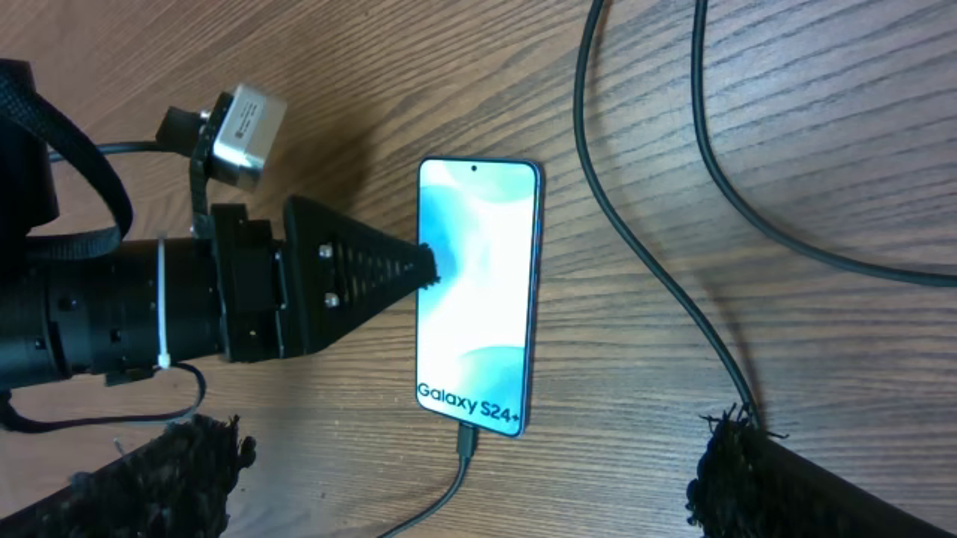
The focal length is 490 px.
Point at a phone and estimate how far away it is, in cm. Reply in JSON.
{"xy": [480, 193], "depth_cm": 26.5}
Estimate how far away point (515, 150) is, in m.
0.26
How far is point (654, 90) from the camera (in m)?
0.22
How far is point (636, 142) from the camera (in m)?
0.23
